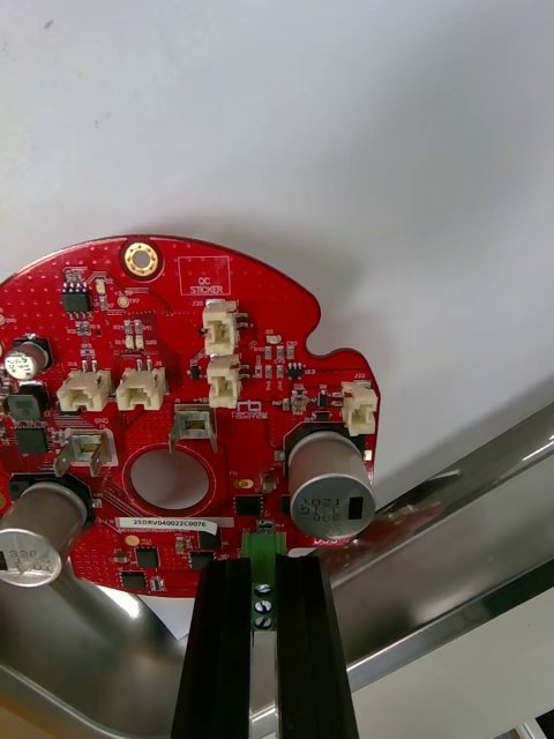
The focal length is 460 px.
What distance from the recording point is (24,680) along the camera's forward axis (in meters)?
0.11

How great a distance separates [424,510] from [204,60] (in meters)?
0.12

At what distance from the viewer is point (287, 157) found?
0.10 metres

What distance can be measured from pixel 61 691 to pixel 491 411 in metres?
0.14

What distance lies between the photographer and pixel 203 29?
0.286 feet

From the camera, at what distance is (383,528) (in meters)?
0.13

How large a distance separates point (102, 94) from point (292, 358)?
0.07 m

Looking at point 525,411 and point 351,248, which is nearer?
point 351,248

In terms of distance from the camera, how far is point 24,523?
0.09 meters

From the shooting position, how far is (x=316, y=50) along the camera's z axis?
0.09m

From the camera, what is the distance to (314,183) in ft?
0.33

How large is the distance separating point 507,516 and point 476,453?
19 millimetres

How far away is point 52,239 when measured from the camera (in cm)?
9.8

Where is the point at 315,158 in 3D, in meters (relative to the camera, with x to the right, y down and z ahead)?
(0.011, -0.043, 0.098)

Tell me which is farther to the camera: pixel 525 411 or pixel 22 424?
pixel 525 411

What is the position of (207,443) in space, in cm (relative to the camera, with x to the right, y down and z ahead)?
(-1.3, 1.9, 10.3)

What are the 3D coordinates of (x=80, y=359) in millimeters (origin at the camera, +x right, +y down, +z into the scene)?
(-38, 0, 93)

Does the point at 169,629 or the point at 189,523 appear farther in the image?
the point at 169,629

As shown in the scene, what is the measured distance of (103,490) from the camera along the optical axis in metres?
0.11

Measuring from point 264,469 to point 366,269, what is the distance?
0.05 m
